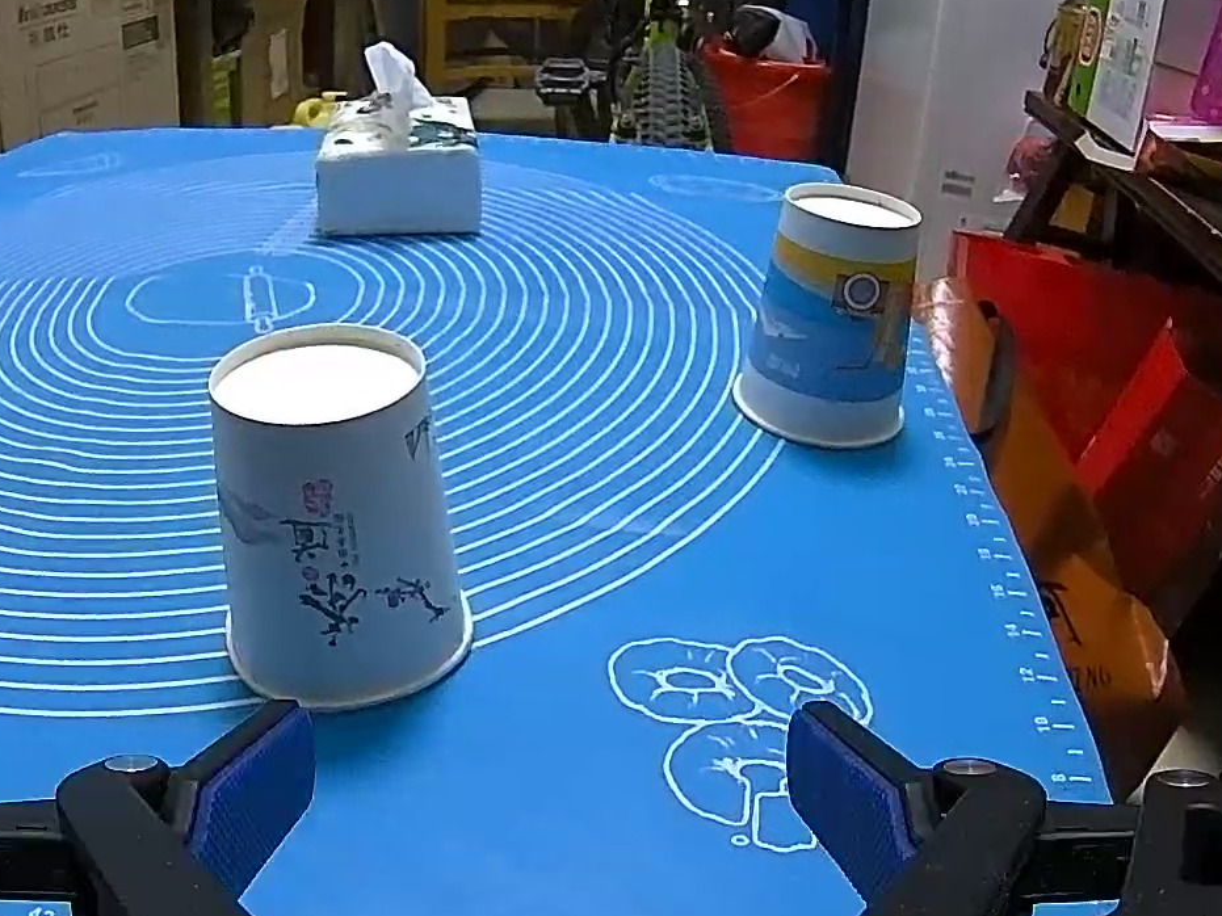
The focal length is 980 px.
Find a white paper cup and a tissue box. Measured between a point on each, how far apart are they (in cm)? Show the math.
White paper cup: at (345, 604), depth ~ 22.0 cm
Tissue box: at (374, 184), depth ~ 49.5 cm
Gap in the image plane ~ 19.6 cm
Depth gap = 49.5 - 22.0 = 27.5 cm
Total distance = sqrt(gap in the image plane**2 + depth gap**2) = sqrt(19.6**2 + 27.5**2) = 33.8 cm
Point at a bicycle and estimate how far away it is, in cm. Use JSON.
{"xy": [651, 95], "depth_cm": 85.7}
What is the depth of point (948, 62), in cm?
132.5
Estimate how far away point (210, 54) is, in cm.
135.7
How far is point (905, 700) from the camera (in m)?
0.245
